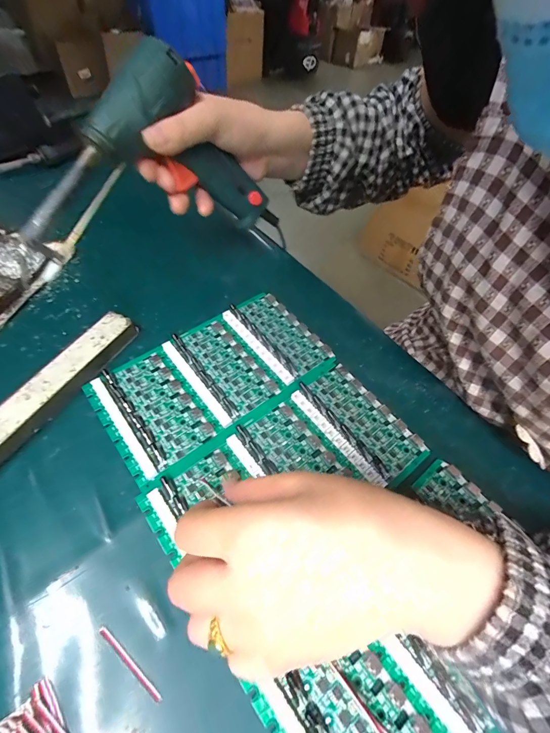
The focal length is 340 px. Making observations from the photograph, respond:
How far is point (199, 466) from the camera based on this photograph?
242 mm

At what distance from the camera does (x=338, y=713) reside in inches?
6.78

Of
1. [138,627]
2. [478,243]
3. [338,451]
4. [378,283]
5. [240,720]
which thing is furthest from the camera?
[378,283]

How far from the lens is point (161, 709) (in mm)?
172

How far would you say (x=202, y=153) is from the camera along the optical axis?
0.27 meters

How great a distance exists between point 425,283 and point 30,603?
0.34 meters

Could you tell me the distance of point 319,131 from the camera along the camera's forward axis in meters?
0.30

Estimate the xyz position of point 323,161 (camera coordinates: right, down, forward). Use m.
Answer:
(0.047, -0.199, 0.325)

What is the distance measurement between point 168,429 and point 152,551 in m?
0.08

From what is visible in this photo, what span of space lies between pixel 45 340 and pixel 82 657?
238 mm

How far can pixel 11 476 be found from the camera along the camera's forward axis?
0.761 feet

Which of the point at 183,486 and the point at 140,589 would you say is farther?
the point at 183,486

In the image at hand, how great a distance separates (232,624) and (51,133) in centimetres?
60.0

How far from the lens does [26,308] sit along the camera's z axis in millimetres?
320

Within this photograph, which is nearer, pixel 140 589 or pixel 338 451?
pixel 140 589

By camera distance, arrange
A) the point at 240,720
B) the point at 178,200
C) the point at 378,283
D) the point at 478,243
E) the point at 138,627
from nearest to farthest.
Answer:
the point at 240,720, the point at 138,627, the point at 478,243, the point at 178,200, the point at 378,283

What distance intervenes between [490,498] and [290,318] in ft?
0.71

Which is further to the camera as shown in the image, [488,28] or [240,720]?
[488,28]

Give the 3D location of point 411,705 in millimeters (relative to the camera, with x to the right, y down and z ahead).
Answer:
(71, 176, 175)

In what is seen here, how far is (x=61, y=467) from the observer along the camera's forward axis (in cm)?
24.0

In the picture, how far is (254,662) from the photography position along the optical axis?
0.15 metres

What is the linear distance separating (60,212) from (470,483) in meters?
0.35

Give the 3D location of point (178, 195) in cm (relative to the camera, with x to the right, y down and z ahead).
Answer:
(-8.0, -14.1, 27.8)
